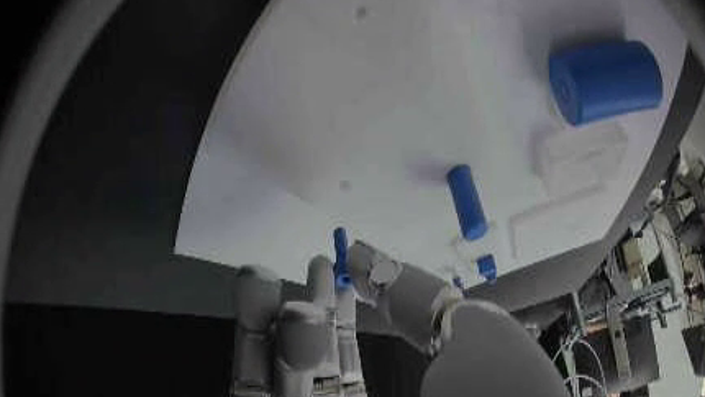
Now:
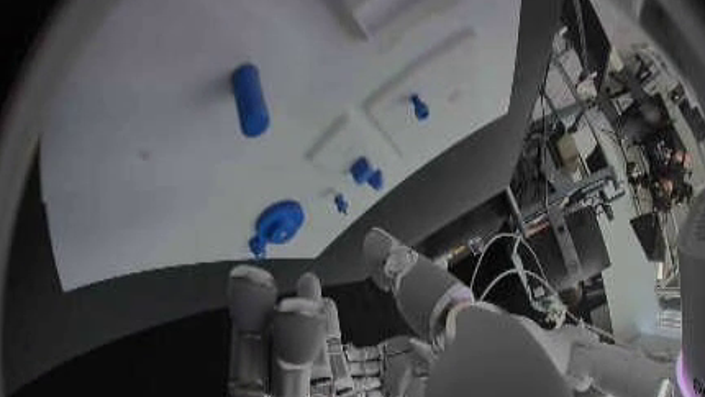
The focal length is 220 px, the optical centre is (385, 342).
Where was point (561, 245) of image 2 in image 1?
[616, 349]
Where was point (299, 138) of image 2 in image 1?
[456, 228]
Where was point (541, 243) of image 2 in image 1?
[597, 344]
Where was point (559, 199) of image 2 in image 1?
[620, 304]
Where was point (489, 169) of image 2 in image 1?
[569, 275]
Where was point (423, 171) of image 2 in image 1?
[521, 270]
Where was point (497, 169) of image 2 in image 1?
[574, 276]
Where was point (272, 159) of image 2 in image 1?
[428, 236]
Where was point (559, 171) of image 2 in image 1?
[622, 275]
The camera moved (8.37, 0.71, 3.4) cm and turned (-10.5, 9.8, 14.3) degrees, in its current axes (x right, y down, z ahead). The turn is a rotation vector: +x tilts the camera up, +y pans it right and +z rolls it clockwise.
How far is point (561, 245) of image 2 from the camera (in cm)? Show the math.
Same point in image 1: (616, 349)
Lens distortion: too large to triangulate
Estimated depth ≈ 95.9 cm
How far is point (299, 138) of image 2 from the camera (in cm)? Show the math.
Same point in image 1: (456, 228)
Lens distortion: too large to triangulate
Estimated depth ≈ 15.3 cm
